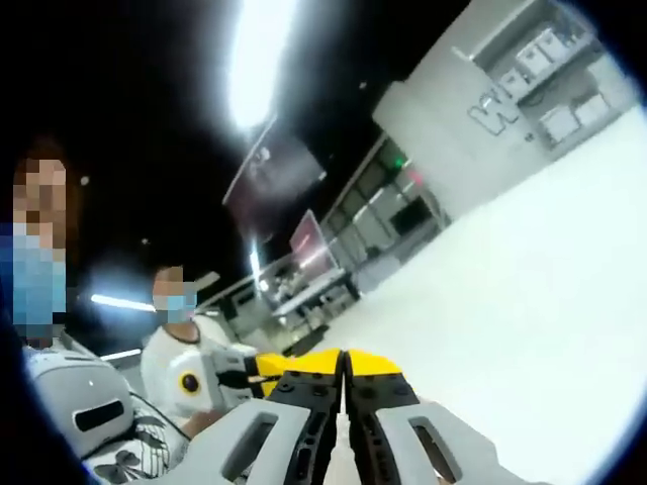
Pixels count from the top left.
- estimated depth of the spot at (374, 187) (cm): 405.7
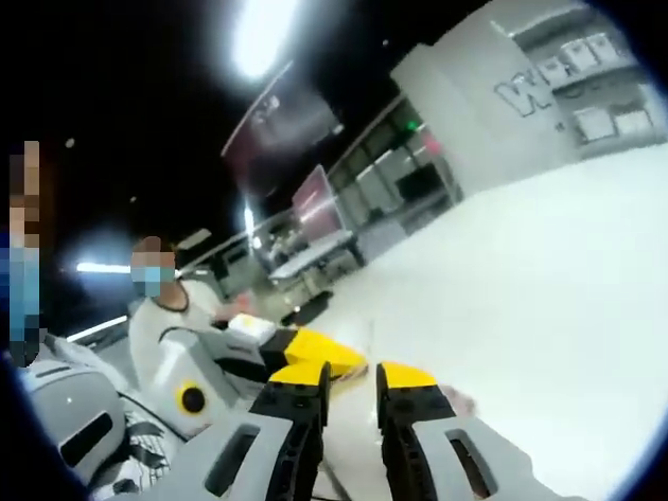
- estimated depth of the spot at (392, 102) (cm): 308.0
